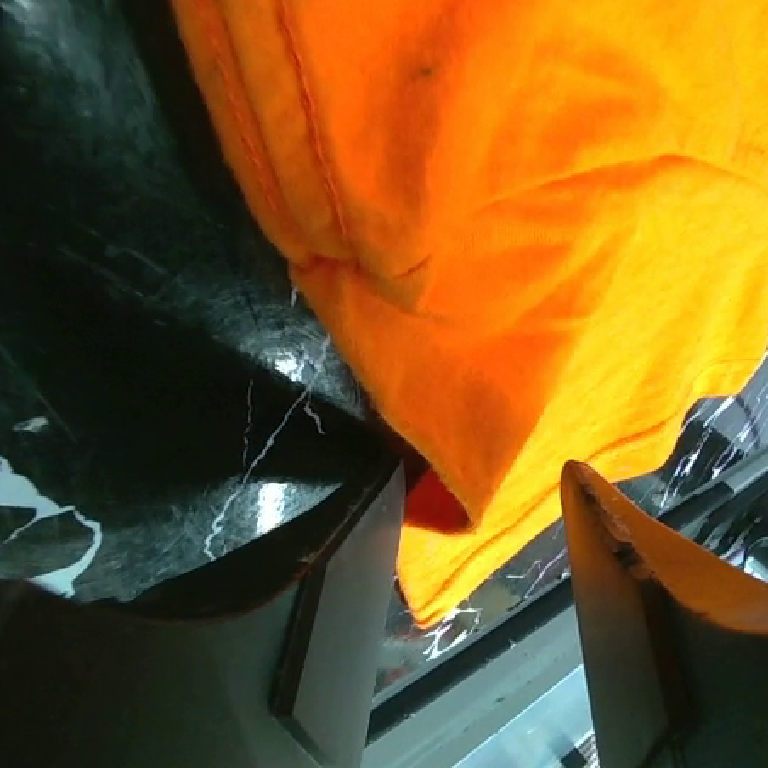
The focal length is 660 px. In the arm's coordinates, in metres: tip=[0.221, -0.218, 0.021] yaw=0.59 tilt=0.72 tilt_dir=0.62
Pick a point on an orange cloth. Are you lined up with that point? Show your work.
Orange cloth: pixel (544, 192)
Going straight down, the gripper lands at: (438, 435)
Gap right in the image ≈ 0.020 m
Gap up in the image ≈ 0.062 m
Image right, in the arm's axes = (cos(yaw), sin(yaw)) = (cos(0.59), sin(0.59)) = (0.831, 0.556)
Image up, in the arm's axes = (-sin(yaw), cos(yaw)) = (-0.556, 0.831)
Move = gap right × image right + gap up × image up = 0.020 × (0.831, 0.556) + 0.062 × (-0.556, 0.831) = (-0.018, 0.063) m
Target = tip + move = (0.221, -0.218) + (-0.018, 0.063) = (0.203, -0.155) m
Distance to move = √((-0.018)² + 0.063²) = 0.066 m
Lined up (within 0.02 m)? 0.066 ≥ 0.02, so no
